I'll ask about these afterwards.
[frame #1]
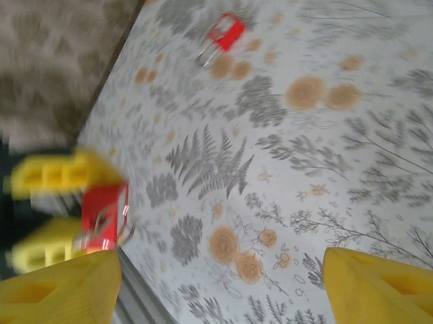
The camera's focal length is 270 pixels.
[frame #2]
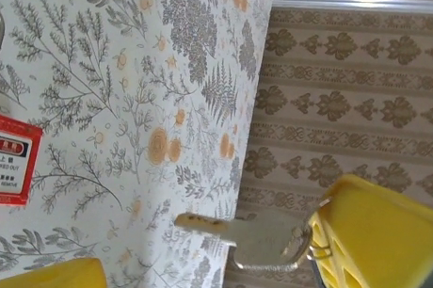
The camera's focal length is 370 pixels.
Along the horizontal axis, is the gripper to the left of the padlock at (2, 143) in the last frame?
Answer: No
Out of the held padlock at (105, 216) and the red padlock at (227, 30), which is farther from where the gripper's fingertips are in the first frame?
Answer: red padlock
